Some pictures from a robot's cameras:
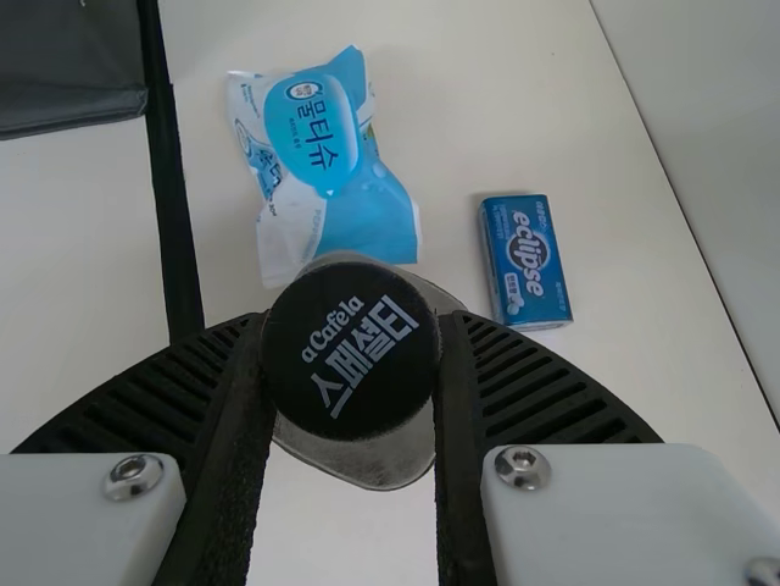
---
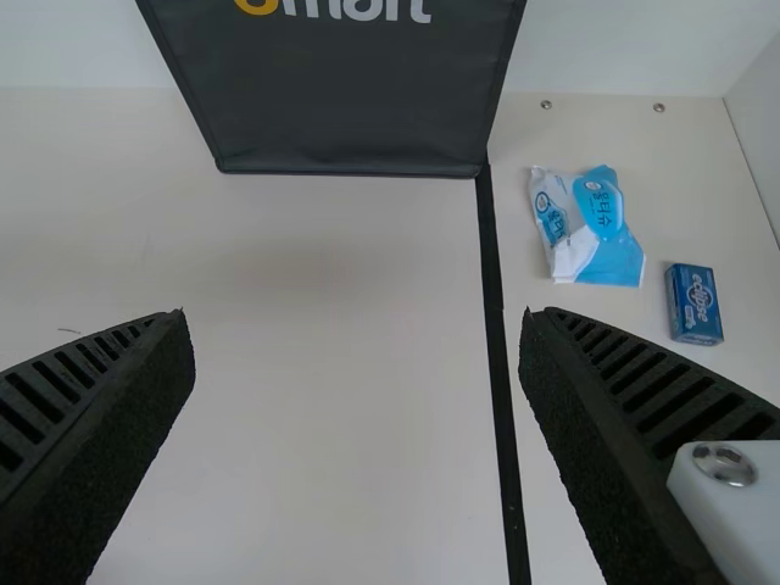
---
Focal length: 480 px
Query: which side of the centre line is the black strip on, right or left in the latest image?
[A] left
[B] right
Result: B
